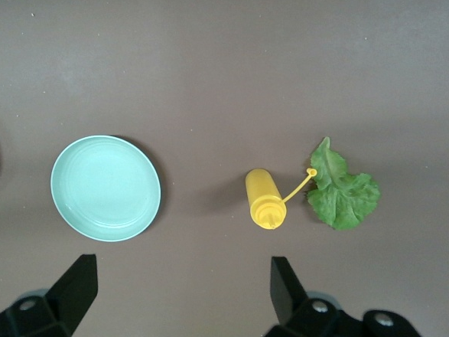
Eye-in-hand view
If the image were wrongly displayed as its mirror image, which way would one look from the yellow squeeze bottle located at column 266, row 201 to find the leaf, left or right?
Answer: Left.
A hand sweeping in sideways from the left side of the frame would come level with which one first, the leaf or the yellow squeeze bottle located at column 266, row 201?
Answer: The yellow squeeze bottle.
Pulling the mint-green plate located at column 105, row 181 to centre it in the picture: is the leading edge its right or left side?
Answer: Right.
If this photo were flipped left-to-right, on which side would the mint-green plate located at column 105, row 181 appear, right or left?
Answer: Right.
